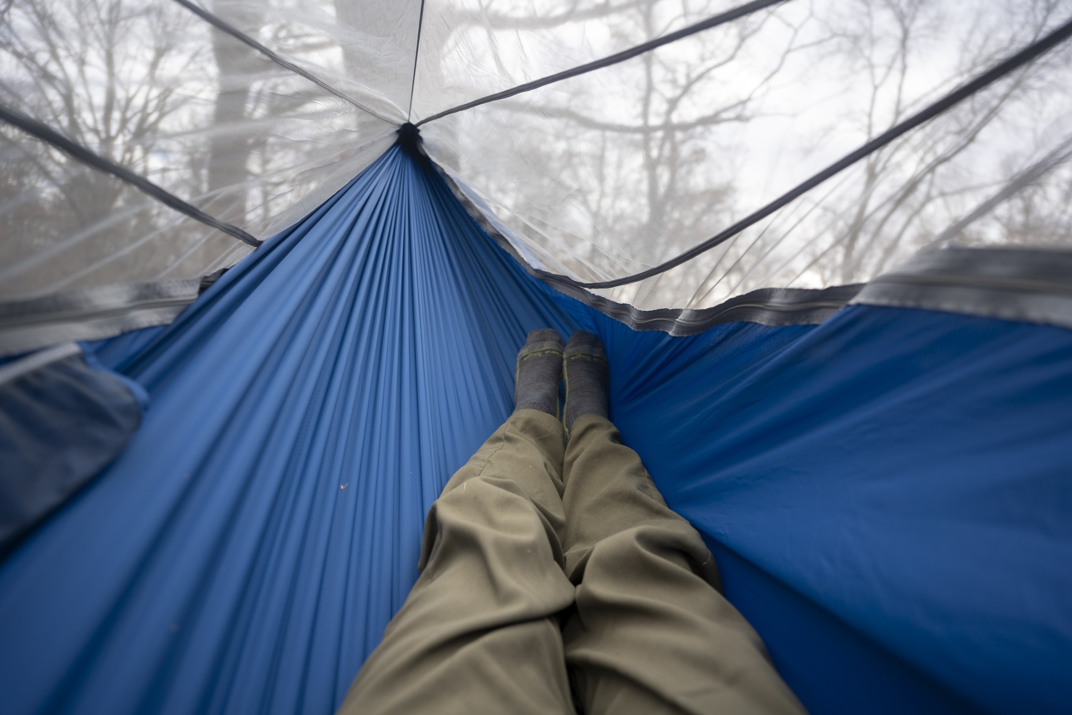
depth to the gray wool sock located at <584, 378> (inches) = 48
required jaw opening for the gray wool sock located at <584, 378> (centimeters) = 9
